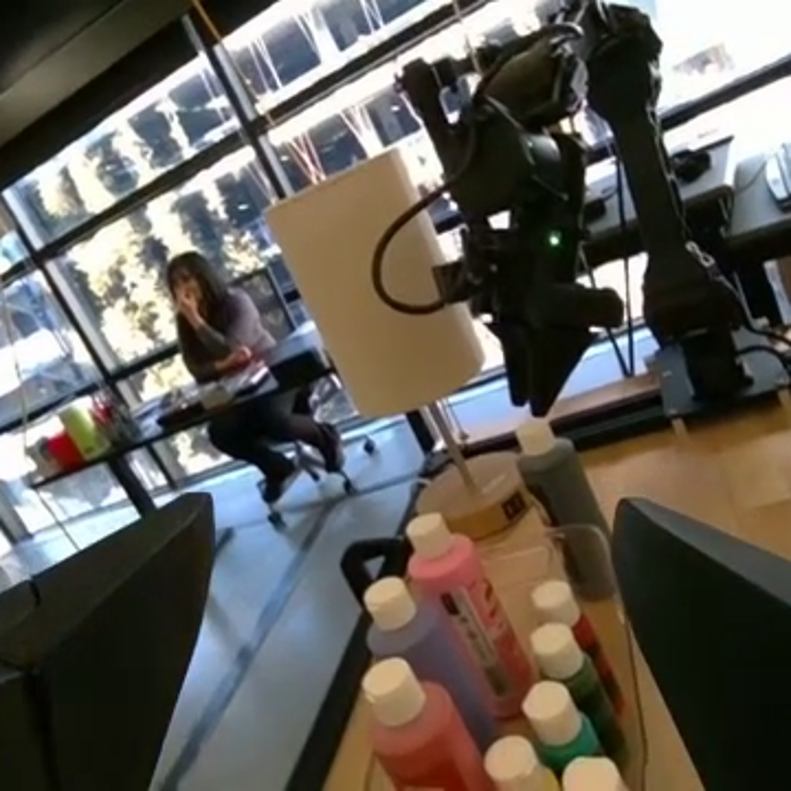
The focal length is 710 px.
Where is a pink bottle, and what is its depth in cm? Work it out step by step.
Position in the image: (442, 570)
Edge pixels: (418, 517), (517, 715)
Size in the image = sqrt((517 - 418)**2 + (715 - 517)**2) = 221 px
Actual size ~ 16.9 cm
Depth = focal length * actual size / size in the image = 710 * 16.9 / 221 = 54.3 cm
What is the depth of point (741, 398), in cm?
75.1
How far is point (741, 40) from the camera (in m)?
2.851
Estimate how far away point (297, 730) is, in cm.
199.5
